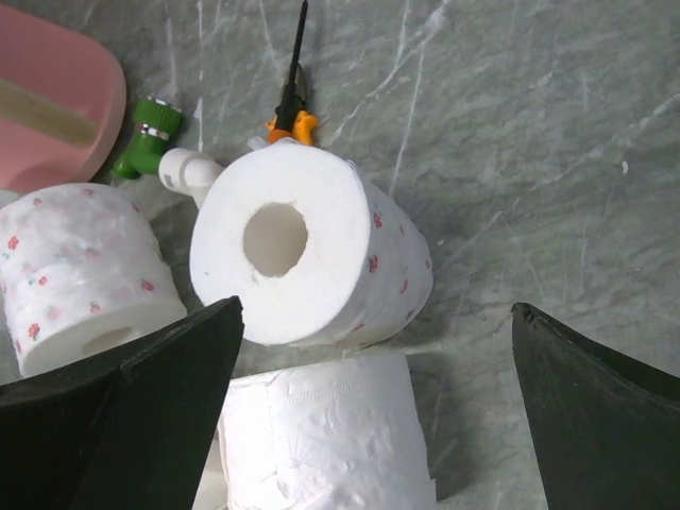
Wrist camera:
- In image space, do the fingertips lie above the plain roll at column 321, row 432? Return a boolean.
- True
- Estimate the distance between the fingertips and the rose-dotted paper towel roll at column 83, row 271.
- Roughly 26.3 centimetres
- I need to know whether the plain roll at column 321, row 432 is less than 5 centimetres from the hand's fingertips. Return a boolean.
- False
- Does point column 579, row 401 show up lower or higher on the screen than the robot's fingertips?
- Lower
